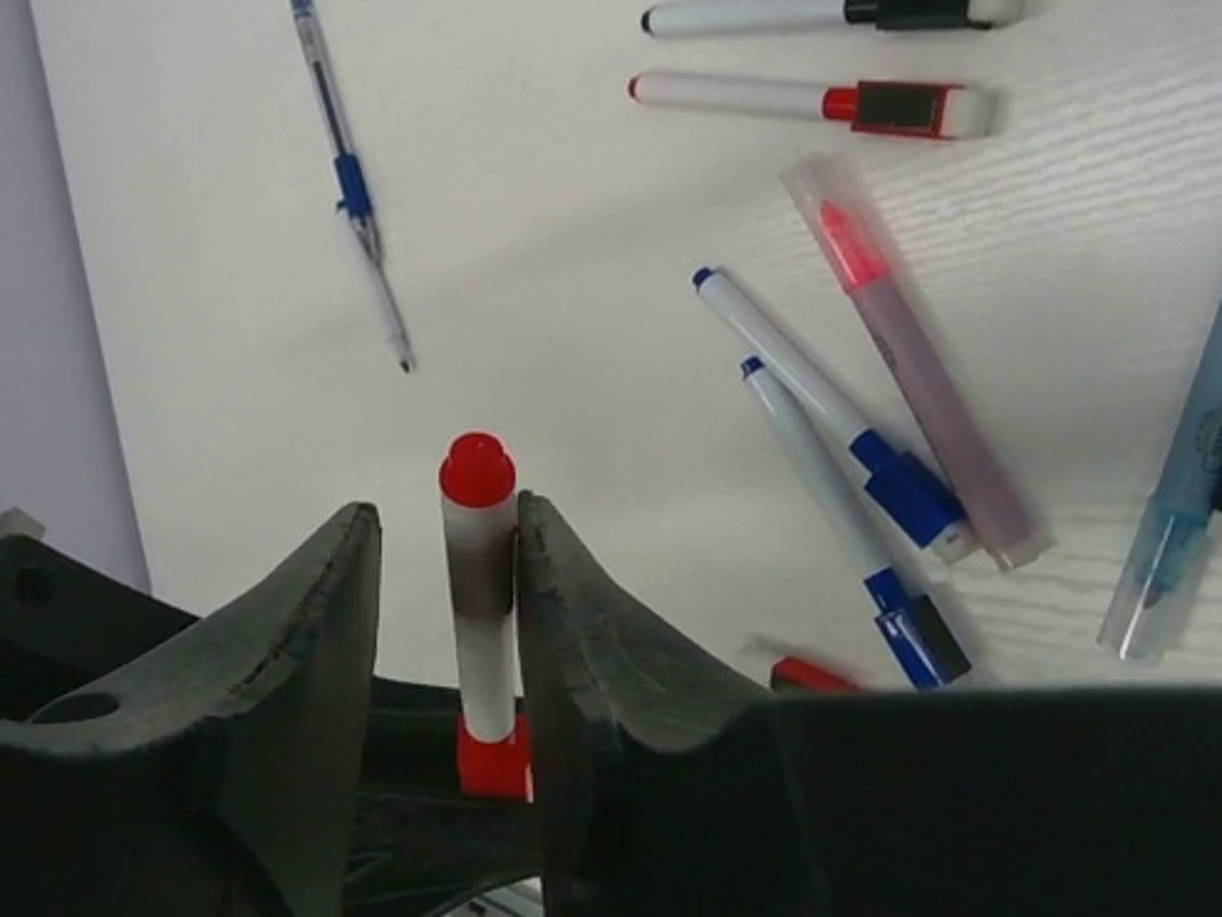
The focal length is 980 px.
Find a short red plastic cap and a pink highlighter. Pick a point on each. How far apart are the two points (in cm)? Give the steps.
Short red plastic cap: pixel (479, 472), depth ≈ 13.0 cm
Pink highlighter: pixel (826, 187), depth ≈ 26.4 cm
Difference across the image ≈ 11.5 cm
Depth difference = 26.4 − 13.0 = 13.4 cm
Total distance = √(difference across the image² + depth difference²) = √(11.5² + 13.4²) = 17.7 cm
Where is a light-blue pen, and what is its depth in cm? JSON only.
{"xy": [1156, 591], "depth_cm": 21.8}
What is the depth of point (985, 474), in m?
0.242
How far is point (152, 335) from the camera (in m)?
0.703
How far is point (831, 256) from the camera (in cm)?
26.3
